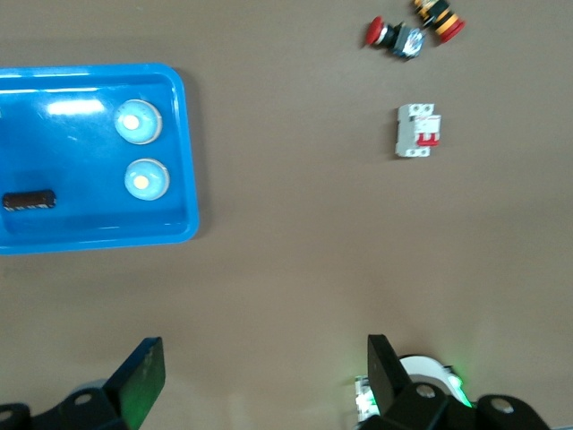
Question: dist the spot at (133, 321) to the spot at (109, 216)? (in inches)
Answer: The distance is about 7.6 inches.

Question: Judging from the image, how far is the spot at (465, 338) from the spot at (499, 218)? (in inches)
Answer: About 9.5 inches.

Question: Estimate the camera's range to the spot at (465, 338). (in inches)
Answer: The camera is 26.2 inches from the spot at (465, 338).

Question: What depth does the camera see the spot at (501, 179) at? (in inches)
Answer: It's 23.2 inches away.

